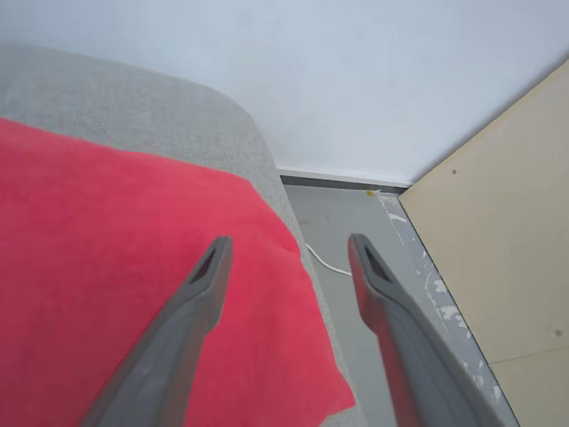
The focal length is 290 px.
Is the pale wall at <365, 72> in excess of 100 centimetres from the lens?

no

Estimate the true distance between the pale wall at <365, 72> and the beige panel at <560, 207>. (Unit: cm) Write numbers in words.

sixty centimetres

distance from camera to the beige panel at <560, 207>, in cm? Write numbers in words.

sixty-eight centimetres

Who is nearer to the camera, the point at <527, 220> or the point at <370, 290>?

the point at <370, 290>

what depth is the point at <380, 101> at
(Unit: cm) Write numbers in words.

sixty-six centimetres

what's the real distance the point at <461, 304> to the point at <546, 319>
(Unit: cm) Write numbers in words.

twenty-one centimetres

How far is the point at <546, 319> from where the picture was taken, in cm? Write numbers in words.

sixty-nine centimetres

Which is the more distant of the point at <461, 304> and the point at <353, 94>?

the point at <461, 304>

